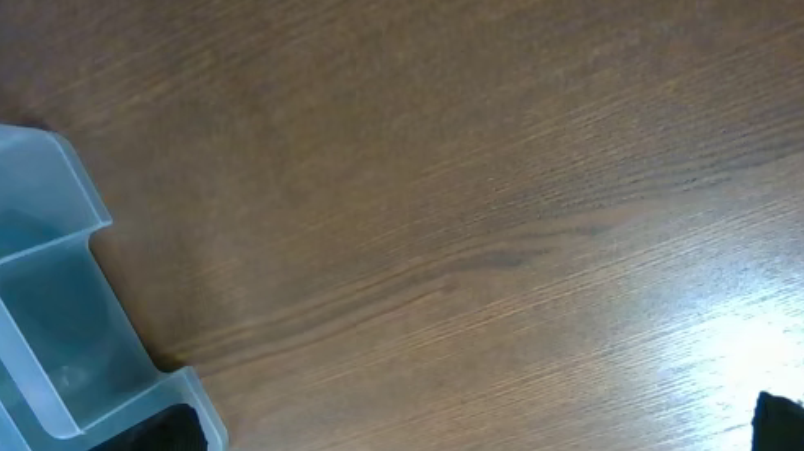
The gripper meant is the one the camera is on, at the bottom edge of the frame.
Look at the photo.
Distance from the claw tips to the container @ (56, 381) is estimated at 268 mm.
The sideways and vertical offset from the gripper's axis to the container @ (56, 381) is 204 mm to the left and 105 mm down.
